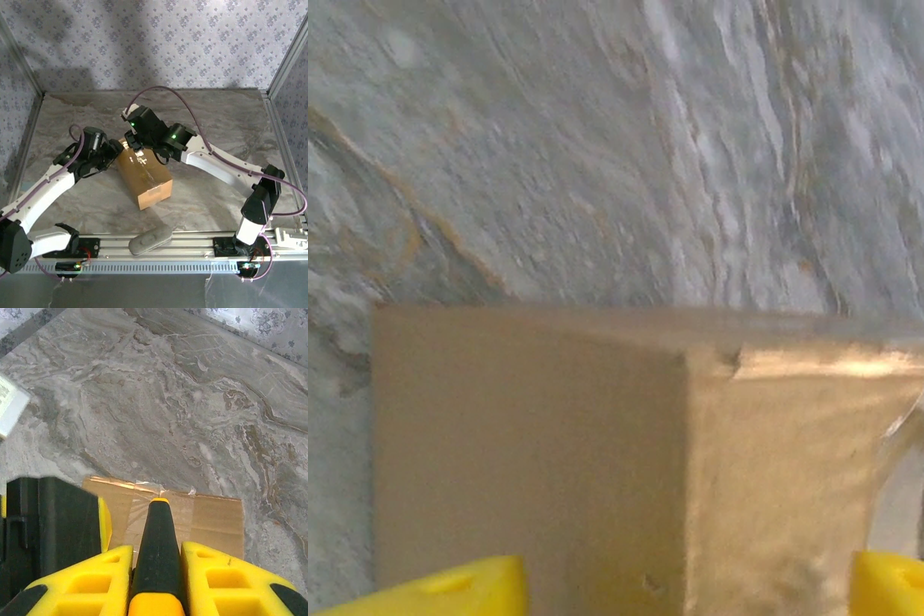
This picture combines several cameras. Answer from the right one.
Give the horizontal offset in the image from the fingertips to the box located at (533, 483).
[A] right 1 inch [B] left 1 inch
[B] left 1 inch
